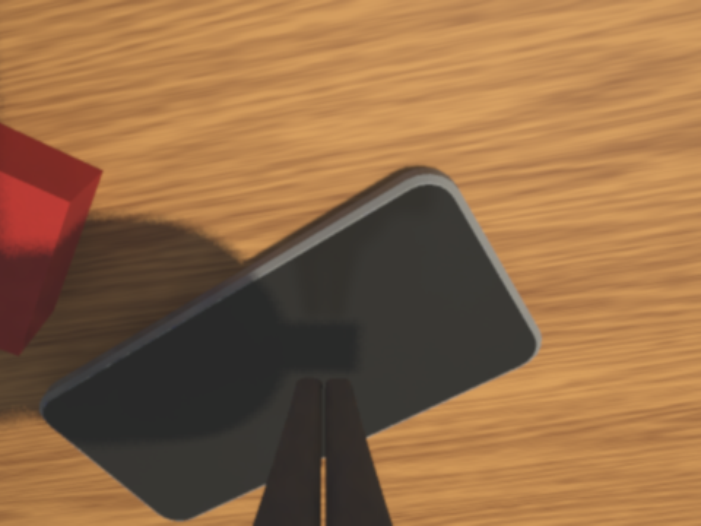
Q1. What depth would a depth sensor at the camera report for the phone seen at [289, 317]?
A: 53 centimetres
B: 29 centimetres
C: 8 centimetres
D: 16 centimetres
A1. D: 16 centimetres

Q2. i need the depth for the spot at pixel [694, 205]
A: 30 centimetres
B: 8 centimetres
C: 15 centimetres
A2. C: 15 centimetres

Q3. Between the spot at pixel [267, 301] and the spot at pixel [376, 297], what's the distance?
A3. 3 centimetres

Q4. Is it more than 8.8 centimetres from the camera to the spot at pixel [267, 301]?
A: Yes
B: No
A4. A: Yes

